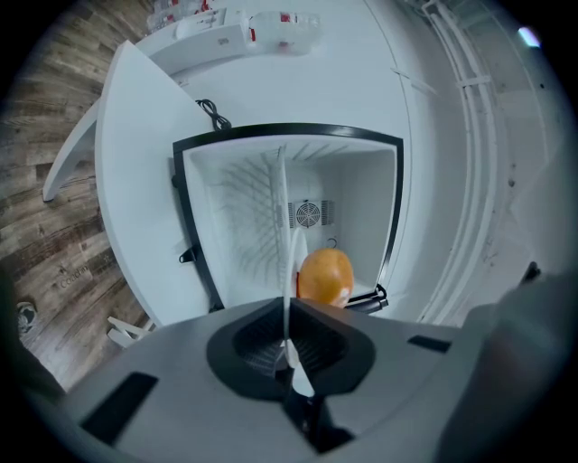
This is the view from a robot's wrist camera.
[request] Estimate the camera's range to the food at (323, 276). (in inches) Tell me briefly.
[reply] Close to 5.5 inches.
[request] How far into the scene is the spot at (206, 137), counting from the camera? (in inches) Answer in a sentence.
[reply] The spot at (206, 137) sits about 7.0 inches away.
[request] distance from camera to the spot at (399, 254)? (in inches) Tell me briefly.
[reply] Close to 45.7 inches.
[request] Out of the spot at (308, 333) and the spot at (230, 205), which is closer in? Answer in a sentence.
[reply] The spot at (308, 333) is nearer the lens.
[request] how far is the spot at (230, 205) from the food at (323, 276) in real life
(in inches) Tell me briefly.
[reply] approx 14.5 inches
